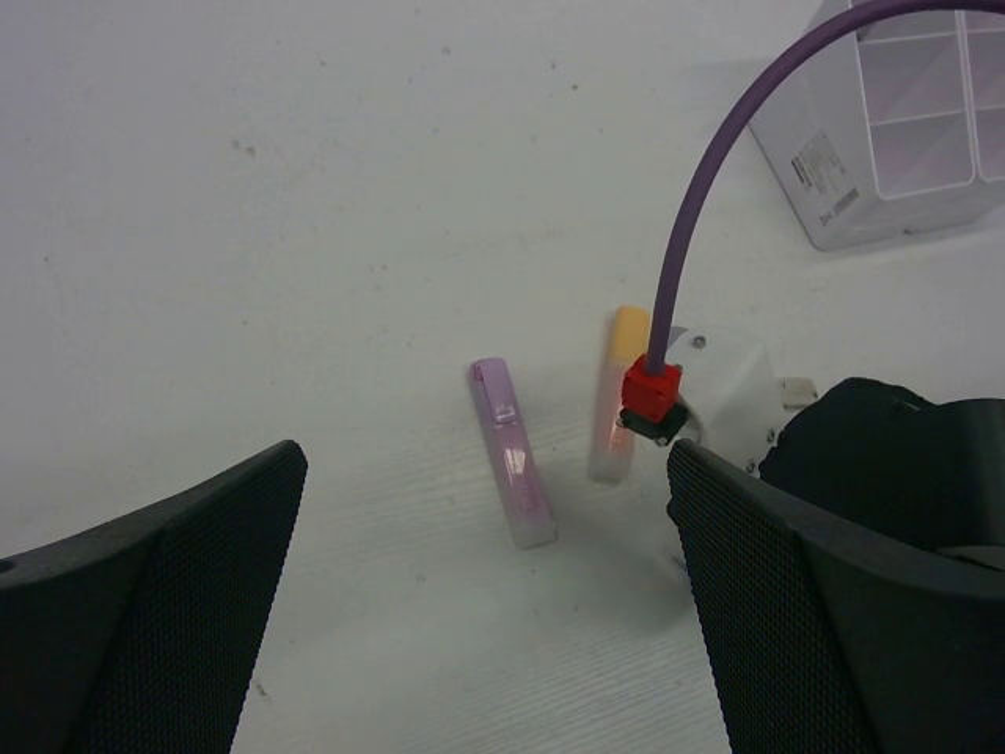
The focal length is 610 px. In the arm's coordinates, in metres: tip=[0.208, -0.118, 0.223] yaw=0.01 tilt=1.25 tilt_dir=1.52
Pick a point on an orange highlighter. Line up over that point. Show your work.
Orange highlighter: pixel (613, 451)
Where the gripper would land: (429, 575)
Gap right in the image: about 0.110 m
Gap up in the image: about 0.074 m
Image right, in the arm's axes = (cos(yaw), sin(yaw)) = (cos(0.01), sin(0.01)) = (1.000, 0.010)
Image up, in the arm's axes = (-sin(yaw), cos(yaw)) = (-0.010, 1.000)
Move = gap right * image right + gap up * image up = 0.110 * (1.000, 0.010) + 0.074 * (-0.010, 1.000) = (0.109, 0.075) m
New position = tip + move = (0.208, -0.118) + (0.109, 0.075) = (0.317, -0.043) m
Length of the move = sqrt(0.109^2 + 0.075^2) = 0.132 m
Lined up before moving (within 0.02 m)? 0.132 >= 0.02, so no
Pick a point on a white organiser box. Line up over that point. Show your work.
White organiser box: pixel (881, 137)
Where the gripper would land: (429, 575)
Gap right in the image: about 0.303 m
Gap up in the image: about 0.295 m
Image right, in the arm's axes = (cos(yaw), sin(yaw)) = (cos(0.01), sin(0.01)) = (1.000, 0.010)
Image up, in the arm's axes = (-sin(yaw), cos(yaw)) = (-0.010, 1.000)
Move = gap right * image right + gap up * image up = 0.303 * (1.000, 0.010) + 0.295 * (-0.010, 1.000) = (0.300, 0.298) m
New position = tip + move = (0.208, -0.118) + (0.300, 0.298) = (0.508, 0.180) m
Length of the move = sqrt(0.300^2 + 0.298^2) = 0.423 m
Lined up before moving (within 0.02 m)? 0.423 >= 0.02, so no
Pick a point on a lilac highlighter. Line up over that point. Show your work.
Lilac highlighter: pixel (522, 494)
Where the gripper would land: (429, 575)
Gap right in the image: about 0.052 m
Gap up in the image: about 0.046 m
Image right, in the arm's axes = (cos(yaw), sin(yaw)) = (cos(0.01), sin(0.01)) = (1.000, 0.010)
Image up, in the arm's axes = (-sin(yaw), cos(yaw)) = (-0.010, 1.000)
Move = gap right * image right + gap up * image up = 0.052 * (1.000, 0.010) + 0.046 * (-0.010, 1.000) = (0.052, 0.047) m
New position = tip + move = (0.208, -0.118) + (0.052, 0.047) = (0.260, -0.071) m
Length of the move = sqrt(0.052^2 + 0.047^2) = 0.070 m
Lined up before moving (within 0.02 m)? 0.070 >= 0.02, so no
